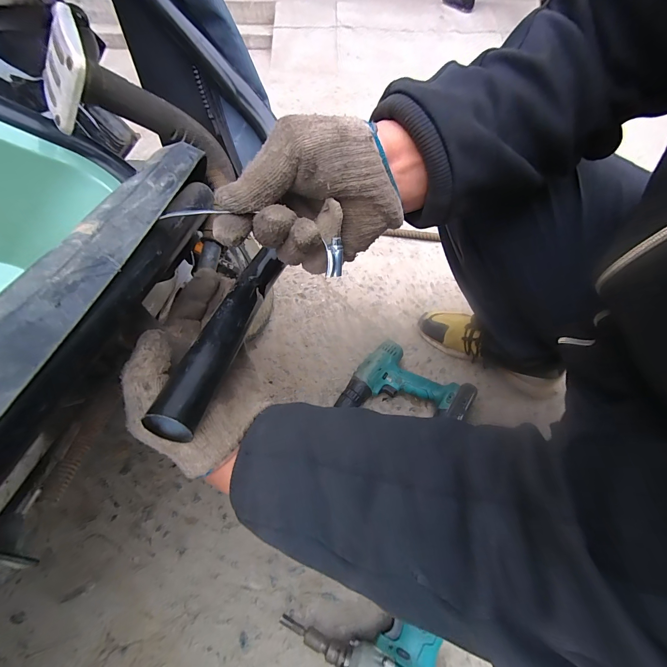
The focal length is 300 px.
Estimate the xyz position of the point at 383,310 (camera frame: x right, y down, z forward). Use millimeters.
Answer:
(115, -53, 708)

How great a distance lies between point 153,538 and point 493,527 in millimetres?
500

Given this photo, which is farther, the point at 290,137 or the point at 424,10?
the point at 424,10

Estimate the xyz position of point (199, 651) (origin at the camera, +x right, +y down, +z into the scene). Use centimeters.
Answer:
(-16.9, 40.3, 38.6)

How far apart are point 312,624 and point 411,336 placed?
0.500 meters

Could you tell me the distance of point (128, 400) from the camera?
197 millimetres

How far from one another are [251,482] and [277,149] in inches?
8.57

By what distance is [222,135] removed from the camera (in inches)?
13.81

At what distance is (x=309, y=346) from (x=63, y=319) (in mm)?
510

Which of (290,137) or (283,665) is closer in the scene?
(290,137)

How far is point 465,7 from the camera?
6.195 ft

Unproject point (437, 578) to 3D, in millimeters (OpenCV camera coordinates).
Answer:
(58, 136, 169)

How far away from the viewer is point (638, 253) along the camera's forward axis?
7.27 inches

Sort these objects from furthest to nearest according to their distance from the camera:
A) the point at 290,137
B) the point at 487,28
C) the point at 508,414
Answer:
1. the point at 487,28
2. the point at 508,414
3. the point at 290,137

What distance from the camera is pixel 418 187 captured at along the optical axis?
0.756 feet

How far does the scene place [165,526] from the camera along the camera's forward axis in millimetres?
464

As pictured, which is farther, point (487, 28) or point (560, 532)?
point (487, 28)

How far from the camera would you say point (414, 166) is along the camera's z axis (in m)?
0.222

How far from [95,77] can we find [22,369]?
25.2cm

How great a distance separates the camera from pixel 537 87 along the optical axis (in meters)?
0.223

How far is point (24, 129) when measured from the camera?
0.892ft

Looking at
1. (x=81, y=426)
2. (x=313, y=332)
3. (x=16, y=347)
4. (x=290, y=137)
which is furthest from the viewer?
(x=313, y=332)

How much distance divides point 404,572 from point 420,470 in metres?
0.056
